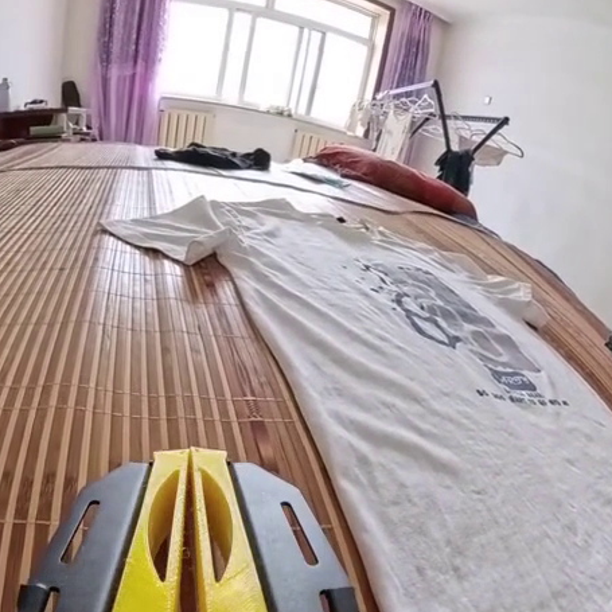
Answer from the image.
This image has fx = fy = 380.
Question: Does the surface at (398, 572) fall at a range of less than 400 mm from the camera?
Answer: Yes

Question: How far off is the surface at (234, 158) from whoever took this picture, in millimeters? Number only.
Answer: 1524

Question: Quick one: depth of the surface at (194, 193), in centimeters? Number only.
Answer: 82.9

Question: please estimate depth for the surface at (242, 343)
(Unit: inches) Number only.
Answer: 13.1

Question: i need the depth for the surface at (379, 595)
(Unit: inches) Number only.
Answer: 6.2

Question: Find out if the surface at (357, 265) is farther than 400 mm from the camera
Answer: Yes

